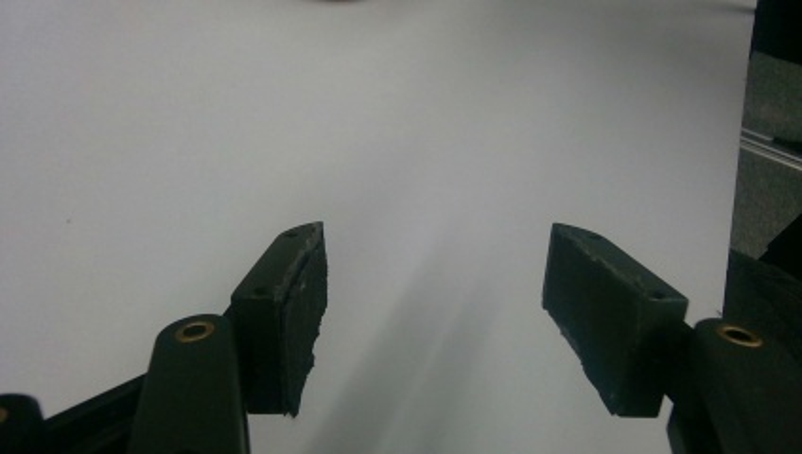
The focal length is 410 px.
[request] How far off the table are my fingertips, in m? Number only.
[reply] 0.081
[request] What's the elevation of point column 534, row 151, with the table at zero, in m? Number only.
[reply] 0.000
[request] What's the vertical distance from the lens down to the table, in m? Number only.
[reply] 0.181
